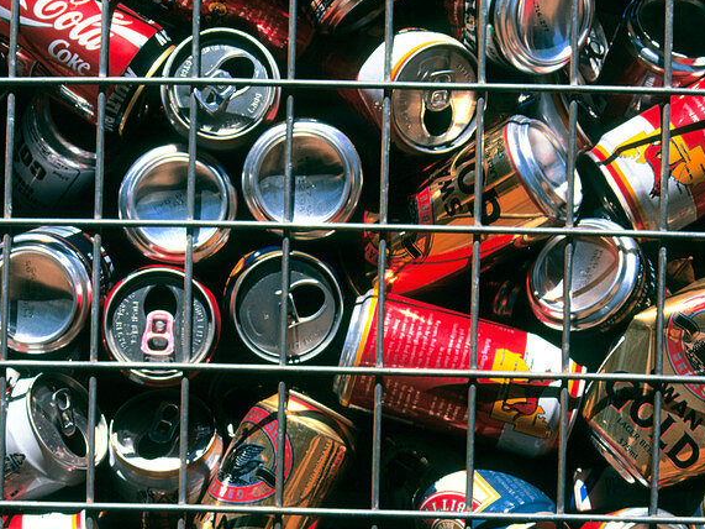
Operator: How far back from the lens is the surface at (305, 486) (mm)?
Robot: 754 millimetres
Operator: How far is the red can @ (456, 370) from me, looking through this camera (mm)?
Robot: 748 millimetres
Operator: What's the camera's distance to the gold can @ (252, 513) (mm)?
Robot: 728 millimetres
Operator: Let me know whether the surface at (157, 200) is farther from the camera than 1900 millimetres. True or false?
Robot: False
